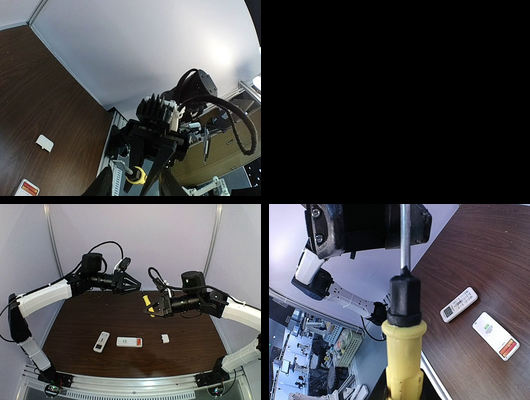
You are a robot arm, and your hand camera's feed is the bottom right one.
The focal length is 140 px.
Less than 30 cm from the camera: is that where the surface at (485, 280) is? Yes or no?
No.
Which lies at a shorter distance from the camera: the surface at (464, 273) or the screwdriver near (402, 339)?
screwdriver near (402, 339)
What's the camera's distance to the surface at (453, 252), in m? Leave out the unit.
0.525
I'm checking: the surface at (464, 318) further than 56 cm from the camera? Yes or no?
No.
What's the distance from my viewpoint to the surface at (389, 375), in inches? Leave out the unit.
2.4
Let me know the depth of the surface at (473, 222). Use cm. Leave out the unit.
48.9
